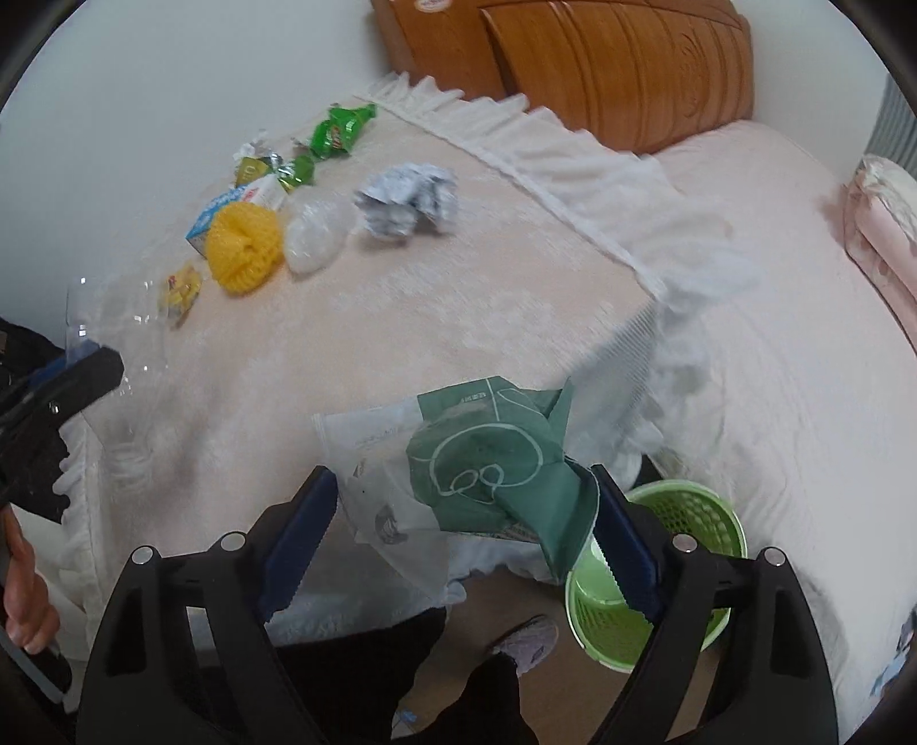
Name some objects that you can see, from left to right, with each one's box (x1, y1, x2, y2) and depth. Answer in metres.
yellow mesh sponge: [205, 202, 283, 294], 0.222 m
crumpled clear plastic: [280, 187, 356, 275], 0.218 m
green crumpled wrapper: [309, 103, 377, 160], 0.304 m
crumpled clear plastic: [355, 163, 458, 240], 0.189 m
green crumpled wrapper: [406, 377, 598, 580], 0.097 m
green plastic basket: [566, 480, 747, 673], 0.402 m

